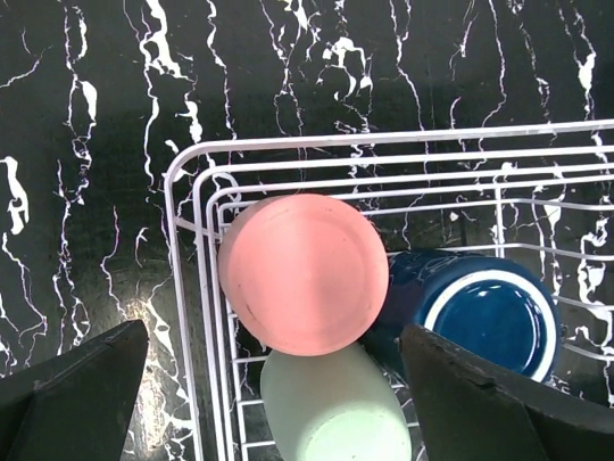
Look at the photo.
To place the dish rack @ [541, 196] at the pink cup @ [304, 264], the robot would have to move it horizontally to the left in the image.
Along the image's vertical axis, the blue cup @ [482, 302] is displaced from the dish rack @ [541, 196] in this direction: down.
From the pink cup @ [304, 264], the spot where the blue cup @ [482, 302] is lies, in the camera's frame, 9.0cm to the right, 1.7cm down and 5.5cm forward.
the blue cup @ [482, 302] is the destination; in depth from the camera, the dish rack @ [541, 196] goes closer
